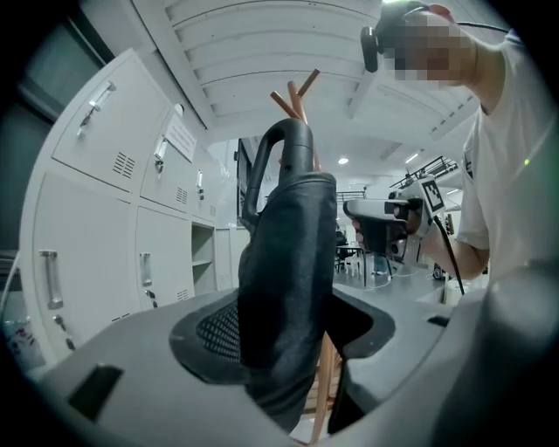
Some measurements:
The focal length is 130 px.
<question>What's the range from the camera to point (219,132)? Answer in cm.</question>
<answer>145.0 cm</answer>
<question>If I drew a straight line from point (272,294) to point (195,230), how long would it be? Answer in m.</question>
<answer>0.960 m</answer>
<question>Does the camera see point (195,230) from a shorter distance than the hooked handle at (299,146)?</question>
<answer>no</answer>
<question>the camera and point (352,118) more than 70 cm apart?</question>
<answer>yes</answer>
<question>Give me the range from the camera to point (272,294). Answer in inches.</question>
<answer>3.2 in</answer>
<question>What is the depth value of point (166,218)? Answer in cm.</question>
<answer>41.9 cm</answer>
